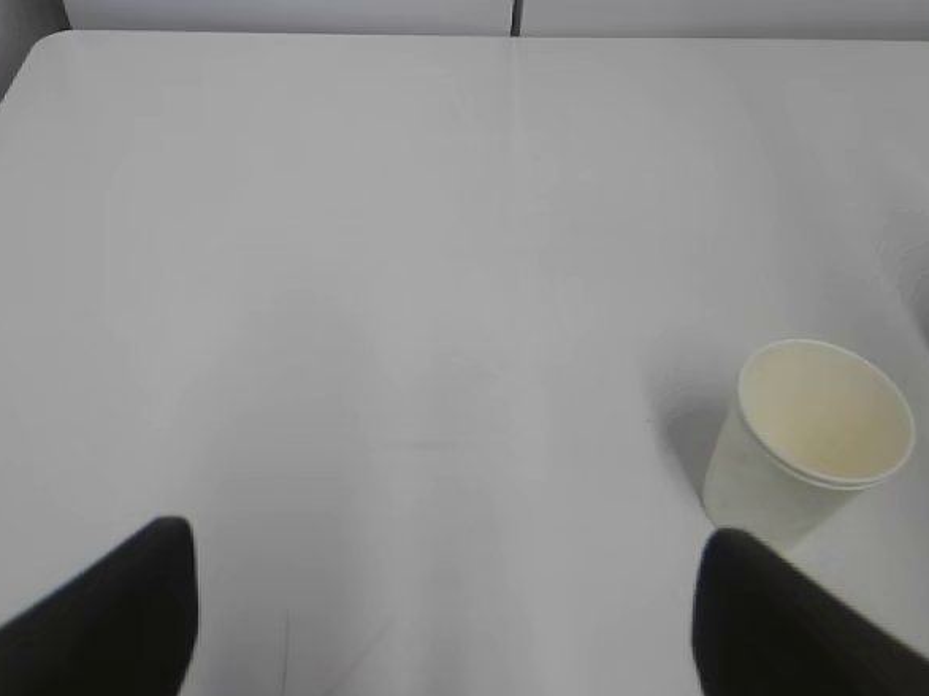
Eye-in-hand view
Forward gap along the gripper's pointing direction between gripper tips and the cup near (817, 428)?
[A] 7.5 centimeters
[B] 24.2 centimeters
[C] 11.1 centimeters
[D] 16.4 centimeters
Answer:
[B] 24.2 centimeters
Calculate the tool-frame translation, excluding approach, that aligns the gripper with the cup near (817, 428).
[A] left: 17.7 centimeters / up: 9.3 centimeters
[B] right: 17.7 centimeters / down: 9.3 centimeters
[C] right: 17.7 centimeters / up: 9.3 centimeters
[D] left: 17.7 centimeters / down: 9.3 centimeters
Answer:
[B] right: 17.7 centimeters / down: 9.3 centimeters
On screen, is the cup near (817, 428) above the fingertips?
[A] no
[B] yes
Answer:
[B] yes
